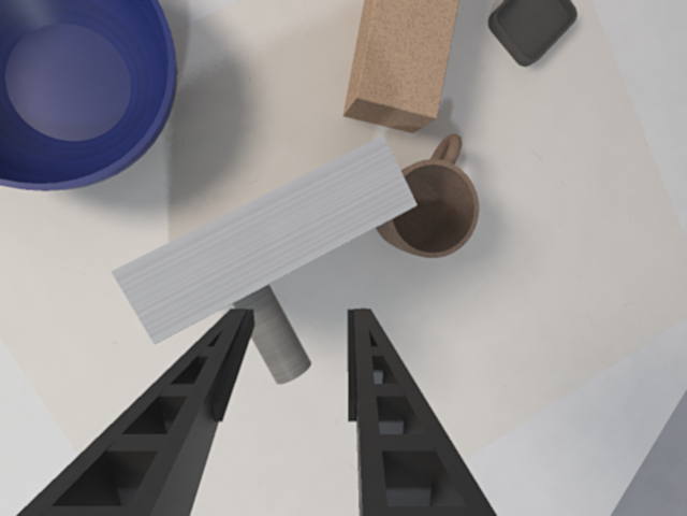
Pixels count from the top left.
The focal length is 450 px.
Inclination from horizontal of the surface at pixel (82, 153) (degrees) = 33
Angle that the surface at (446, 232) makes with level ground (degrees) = 85
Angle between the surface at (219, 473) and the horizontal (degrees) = 0
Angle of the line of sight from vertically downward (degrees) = 11
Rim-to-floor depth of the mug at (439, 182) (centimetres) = 5.3
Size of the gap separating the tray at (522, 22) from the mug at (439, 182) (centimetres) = 10.7
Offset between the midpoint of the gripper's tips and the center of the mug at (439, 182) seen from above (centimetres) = 12.6
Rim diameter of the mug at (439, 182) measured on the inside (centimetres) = 6.6
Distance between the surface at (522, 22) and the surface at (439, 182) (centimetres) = 17.0
